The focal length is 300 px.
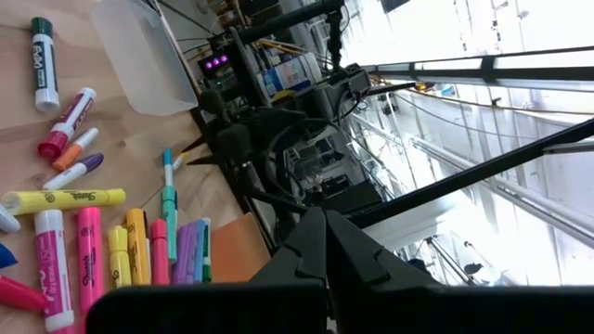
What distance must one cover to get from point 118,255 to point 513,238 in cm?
474.1

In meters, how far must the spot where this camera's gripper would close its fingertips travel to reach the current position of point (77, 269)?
0.267

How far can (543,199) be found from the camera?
329.2 cm

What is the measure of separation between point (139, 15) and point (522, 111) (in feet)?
12.590

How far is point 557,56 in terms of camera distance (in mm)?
2373

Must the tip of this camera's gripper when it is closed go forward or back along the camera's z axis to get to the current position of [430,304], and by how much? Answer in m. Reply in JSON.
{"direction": "back", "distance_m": 0.071}

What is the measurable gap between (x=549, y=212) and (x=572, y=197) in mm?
258

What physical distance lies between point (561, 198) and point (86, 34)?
4142 millimetres

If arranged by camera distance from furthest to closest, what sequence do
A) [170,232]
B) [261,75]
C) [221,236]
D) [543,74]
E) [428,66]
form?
[428,66]
[543,74]
[261,75]
[221,236]
[170,232]

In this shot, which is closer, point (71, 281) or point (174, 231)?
point (71, 281)

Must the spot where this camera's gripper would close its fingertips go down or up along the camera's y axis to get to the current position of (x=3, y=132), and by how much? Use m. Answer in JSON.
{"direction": "up", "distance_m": 0.052}

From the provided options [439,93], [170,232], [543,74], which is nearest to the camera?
[170,232]

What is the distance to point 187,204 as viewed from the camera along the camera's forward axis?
21.11 inches

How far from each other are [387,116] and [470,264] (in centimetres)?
270.8

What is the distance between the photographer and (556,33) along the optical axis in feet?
8.710

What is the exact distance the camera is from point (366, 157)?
5393 millimetres

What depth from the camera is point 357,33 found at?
5091 mm

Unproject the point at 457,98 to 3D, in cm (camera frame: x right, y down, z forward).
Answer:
(210.3, -94.8, 399.1)

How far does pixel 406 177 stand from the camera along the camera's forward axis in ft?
17.062

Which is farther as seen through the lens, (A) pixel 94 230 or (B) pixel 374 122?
(B) pixel 374 122

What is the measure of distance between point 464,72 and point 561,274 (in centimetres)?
258.7

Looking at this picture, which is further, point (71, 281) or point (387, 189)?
point (387, 189)

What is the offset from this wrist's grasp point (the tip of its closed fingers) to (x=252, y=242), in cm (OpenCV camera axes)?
(-10.0, 12.1, 46.8)

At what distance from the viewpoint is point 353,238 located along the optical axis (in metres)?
0.080

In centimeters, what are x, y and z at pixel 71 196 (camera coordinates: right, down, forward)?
(-21.1, 2.4, 27.5)

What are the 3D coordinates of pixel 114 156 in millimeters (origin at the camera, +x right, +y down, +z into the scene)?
(-244, -18, 393)

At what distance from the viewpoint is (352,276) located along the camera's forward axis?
0.070 meters
